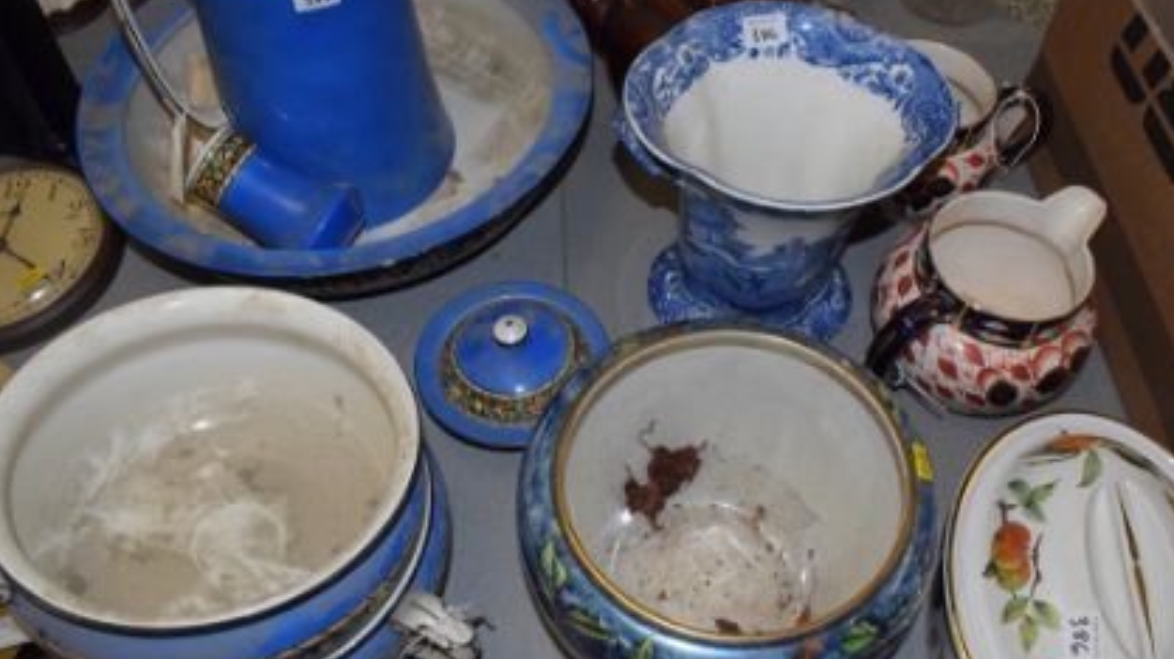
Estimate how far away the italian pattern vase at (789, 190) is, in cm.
69.5
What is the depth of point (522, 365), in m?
0.708
